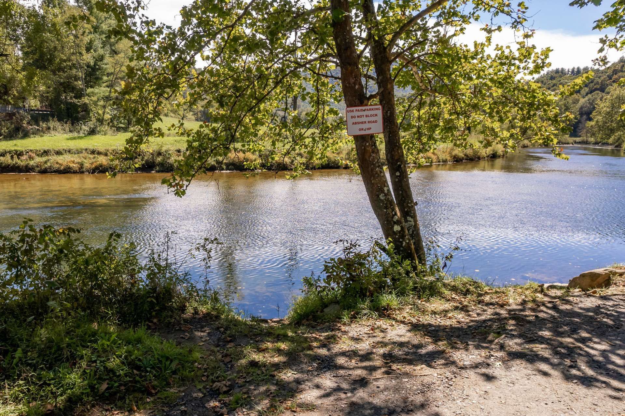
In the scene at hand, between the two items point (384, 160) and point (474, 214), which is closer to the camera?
point (474, 214)

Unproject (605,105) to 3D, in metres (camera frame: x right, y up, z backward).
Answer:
(55.36, 19.33, -76.75)

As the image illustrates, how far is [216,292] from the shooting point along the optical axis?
6672 mm

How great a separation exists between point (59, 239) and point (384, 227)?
187 inches

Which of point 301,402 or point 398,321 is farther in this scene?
point 398,321

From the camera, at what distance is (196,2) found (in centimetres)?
611

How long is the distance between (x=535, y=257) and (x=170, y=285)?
10.0 m

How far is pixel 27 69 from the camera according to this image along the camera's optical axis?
898 cm

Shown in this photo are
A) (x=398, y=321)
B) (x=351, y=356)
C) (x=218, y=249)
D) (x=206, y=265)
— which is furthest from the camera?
(x=218, y=249)

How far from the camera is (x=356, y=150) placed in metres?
6.92

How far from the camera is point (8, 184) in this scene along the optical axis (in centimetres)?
2481

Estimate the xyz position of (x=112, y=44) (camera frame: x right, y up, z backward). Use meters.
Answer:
(-27.75, 22.71, -56.31)

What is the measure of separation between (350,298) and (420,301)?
3.51ft

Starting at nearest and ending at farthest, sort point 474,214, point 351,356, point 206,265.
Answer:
1. point 351,356
2. point 206,265
3. point 474,214

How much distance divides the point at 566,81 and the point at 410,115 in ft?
10.2

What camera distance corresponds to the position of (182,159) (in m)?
6.08

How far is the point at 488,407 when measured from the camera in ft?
11.0

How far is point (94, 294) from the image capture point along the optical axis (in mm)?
5285

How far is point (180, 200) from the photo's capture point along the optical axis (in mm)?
19859

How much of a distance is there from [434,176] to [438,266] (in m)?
22.8

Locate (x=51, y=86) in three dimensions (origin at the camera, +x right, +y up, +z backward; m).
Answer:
(-26.12, 12.17, -40.59)

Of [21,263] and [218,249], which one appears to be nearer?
[21,263]

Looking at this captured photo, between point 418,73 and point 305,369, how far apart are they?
257 inches
